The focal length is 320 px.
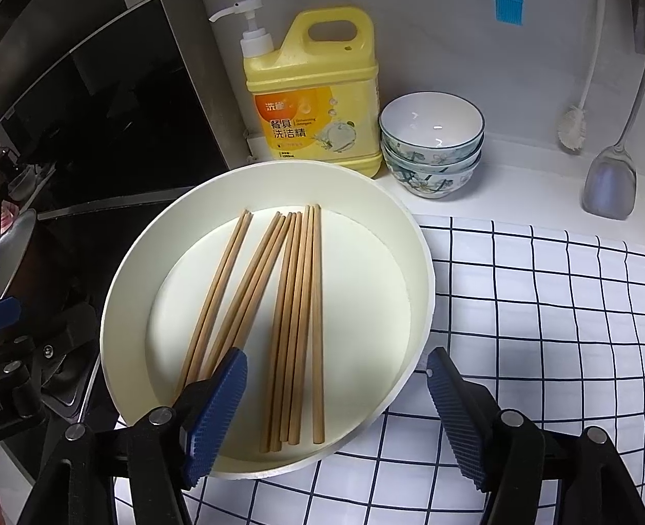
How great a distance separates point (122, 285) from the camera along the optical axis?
0.880ft

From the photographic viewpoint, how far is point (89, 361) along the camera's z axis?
0.298 m

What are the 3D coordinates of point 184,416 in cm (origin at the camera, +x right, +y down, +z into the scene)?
(-4.0, 4.4, 7.8)

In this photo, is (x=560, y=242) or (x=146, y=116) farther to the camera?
(x=146, y=116)

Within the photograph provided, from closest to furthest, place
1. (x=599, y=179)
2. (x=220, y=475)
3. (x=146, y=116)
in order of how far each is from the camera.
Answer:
(x=220, y=475) → (x=599, y=179) → (x=146, y=116)

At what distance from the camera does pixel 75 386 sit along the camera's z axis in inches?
10.97

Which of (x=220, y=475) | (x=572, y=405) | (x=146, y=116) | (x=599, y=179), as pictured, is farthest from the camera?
(x=146, y=116)

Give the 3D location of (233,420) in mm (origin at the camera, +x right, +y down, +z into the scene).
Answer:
(-74, 126, 226)

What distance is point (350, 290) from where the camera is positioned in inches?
10.99

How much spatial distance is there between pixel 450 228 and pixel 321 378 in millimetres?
203

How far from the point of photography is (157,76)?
0.292 metres

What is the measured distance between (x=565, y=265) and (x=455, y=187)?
154 millimetres

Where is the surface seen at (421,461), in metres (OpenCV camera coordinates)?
(0.076, 0.154, 0.202)

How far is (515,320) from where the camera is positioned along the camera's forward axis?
255mm

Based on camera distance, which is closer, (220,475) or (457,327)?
(220,475)

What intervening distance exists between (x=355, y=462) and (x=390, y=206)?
213mm

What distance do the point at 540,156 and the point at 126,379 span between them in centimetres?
55.7

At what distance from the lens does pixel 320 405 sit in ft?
0.732

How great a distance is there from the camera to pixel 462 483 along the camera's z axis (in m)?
0.184

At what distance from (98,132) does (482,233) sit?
1.784 feet

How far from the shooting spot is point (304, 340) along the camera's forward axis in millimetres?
255

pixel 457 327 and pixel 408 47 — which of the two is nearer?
pixel 457 327

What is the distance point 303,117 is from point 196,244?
185mm
